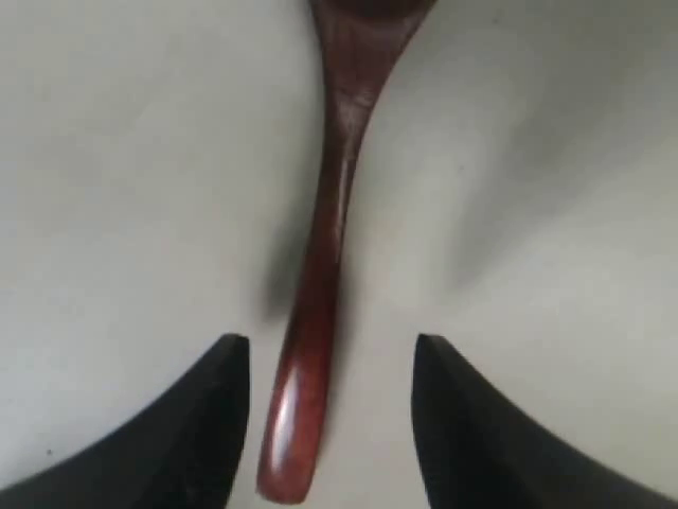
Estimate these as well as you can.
Input: Is the gripper going to be short of the reddish-brown wooden spoon even after moving 0.57 in in the direction it points? Answer yes or no.
Output: Yes
Input: How far does the reddish-brown wooden spoon sit to either side of the jaws?
Output: 0.3 in right
